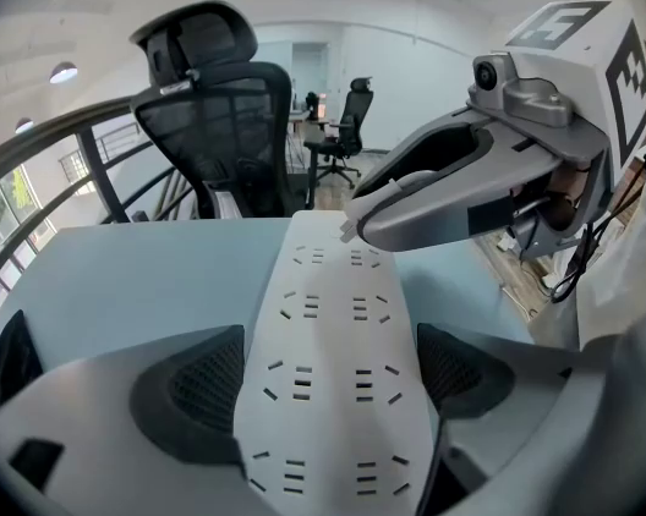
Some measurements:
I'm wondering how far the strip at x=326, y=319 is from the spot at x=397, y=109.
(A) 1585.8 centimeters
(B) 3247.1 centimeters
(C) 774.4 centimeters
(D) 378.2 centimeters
(D) 378.2 centimeters
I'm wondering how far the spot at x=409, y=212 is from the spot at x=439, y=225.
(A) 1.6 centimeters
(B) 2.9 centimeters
(A) 1.6 centimeters
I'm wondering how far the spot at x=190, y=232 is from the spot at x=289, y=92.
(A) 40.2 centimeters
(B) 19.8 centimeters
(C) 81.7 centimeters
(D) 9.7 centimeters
(A) 40.2 centimeters
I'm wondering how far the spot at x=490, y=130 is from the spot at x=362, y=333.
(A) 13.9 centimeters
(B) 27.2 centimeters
(A) 13.9 centimeters
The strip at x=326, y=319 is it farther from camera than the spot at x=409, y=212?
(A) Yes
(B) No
(A) Yes
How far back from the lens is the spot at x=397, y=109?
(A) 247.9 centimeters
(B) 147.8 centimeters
(A) 247.9 centimeters
